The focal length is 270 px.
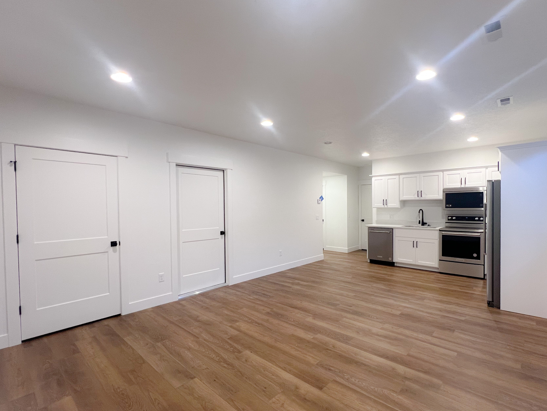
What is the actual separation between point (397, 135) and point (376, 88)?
2.02 metres

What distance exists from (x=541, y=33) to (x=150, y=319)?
15.3ft

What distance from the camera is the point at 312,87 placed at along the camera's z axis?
273 cm

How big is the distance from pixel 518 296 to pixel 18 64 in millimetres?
5835

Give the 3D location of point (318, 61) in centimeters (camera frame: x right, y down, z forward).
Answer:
(39, -119, 223)

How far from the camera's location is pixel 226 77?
2.56 m

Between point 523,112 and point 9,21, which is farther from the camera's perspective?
point 523,112

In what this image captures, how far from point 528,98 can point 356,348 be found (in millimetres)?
3371

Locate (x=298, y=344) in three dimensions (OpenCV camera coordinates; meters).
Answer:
(0.27, 1.41, 2.64)

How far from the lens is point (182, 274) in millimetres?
4335

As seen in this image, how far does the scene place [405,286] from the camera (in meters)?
4.42

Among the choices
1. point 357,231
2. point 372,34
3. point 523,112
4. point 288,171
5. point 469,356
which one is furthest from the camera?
point 357,231

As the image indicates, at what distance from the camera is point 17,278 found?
297cm

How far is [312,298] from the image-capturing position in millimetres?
3994

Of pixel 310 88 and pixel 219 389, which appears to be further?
pixel 310 88

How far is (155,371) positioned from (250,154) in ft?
12.4

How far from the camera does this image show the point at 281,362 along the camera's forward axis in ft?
7.73

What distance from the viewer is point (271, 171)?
5.60 metres

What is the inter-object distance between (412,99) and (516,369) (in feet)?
9.09

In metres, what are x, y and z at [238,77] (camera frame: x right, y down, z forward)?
(-0.31, -1.19, 2.56)

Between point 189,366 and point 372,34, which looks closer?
point 372,34

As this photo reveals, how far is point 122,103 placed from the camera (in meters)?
3.32

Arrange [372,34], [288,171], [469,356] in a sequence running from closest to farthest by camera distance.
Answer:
1. [372,34]
2. [469,356]
3. [288,171]
